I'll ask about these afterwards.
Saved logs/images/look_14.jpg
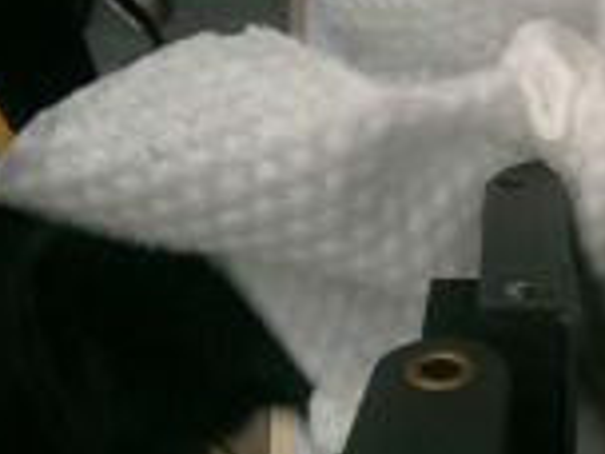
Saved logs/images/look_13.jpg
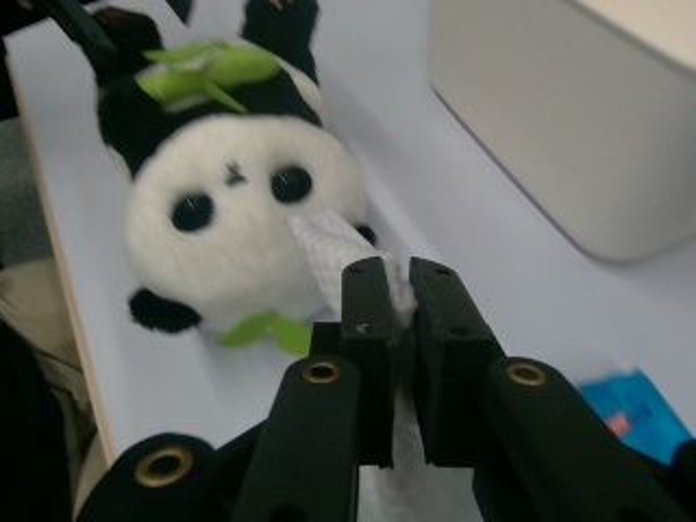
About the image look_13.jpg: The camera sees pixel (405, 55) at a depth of 45 cm.
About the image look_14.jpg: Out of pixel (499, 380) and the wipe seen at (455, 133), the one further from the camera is the wipe seen at (455, 133).
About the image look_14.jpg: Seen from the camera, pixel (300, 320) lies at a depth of 12 cm.
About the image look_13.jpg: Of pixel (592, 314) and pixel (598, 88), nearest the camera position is pixel (598, 88).
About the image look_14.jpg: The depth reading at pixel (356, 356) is 12 cm.
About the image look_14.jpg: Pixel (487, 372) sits 7 cm from the camera.
